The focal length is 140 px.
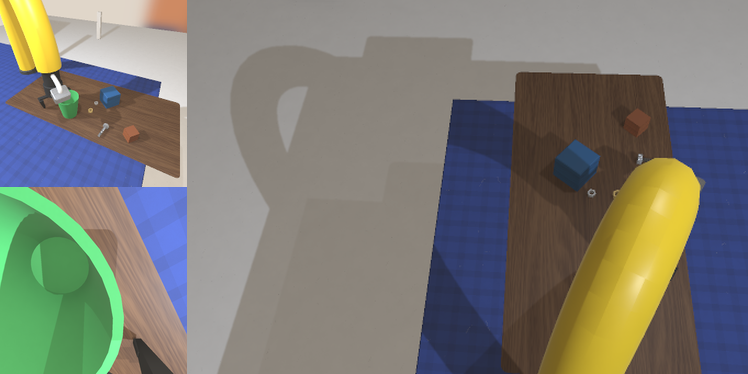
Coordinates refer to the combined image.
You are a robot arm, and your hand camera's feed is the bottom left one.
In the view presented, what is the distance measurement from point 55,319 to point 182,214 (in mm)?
118

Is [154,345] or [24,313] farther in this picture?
[154,345]

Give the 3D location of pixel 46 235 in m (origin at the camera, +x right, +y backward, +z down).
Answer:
(-0.032, -0.095, -0.030)

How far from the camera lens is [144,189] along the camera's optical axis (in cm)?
9.6

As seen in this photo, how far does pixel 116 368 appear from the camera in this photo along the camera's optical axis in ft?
0.488

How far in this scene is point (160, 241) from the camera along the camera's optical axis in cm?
10.6

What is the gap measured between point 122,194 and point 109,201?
10 mm

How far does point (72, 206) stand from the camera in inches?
3.95

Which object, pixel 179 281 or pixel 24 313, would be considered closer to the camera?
pixel 24 313

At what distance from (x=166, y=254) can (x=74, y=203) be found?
0.269 ft

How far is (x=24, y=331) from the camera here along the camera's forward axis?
7.9 centimetres

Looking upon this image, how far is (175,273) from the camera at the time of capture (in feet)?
0.374

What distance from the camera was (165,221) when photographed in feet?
0.333

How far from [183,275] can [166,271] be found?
0.60 inches

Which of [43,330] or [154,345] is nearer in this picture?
[43,330]

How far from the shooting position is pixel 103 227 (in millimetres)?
104

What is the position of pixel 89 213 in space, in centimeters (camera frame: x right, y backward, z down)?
(-0.3, -10.1, -4.9)

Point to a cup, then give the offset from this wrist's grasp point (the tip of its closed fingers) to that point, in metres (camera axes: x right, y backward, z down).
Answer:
(40,289), offset (-0.035, 0.022, -0.051)
